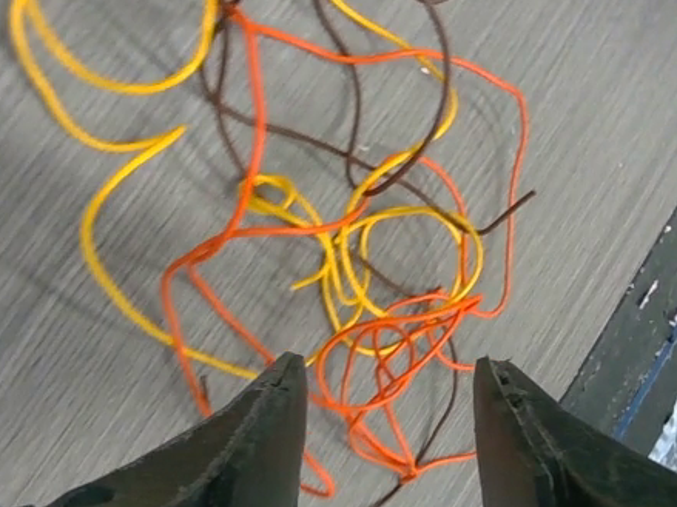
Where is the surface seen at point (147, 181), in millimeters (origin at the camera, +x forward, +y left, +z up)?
(186, 50, 19)

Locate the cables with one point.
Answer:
[375, 310]

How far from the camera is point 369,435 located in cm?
23.4

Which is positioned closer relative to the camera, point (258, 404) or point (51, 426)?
point (258, 404)

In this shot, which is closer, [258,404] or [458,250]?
[258,404]

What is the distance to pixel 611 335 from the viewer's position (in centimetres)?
32.7

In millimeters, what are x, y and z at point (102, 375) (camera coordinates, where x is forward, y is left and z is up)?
(192, 65, -34)

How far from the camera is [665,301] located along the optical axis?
348 mm

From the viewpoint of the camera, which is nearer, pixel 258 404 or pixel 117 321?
pixel 258 404

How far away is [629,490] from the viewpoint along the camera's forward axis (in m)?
0.07

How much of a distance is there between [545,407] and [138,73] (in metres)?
0.13

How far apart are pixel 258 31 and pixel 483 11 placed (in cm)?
8.7

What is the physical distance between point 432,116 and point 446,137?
1.0 centimetres

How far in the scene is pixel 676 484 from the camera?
71 millimetres

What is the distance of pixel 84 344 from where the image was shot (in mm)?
187

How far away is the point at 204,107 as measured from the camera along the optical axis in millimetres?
190

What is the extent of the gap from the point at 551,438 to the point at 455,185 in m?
0.16

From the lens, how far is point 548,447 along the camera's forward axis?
8.7 cm
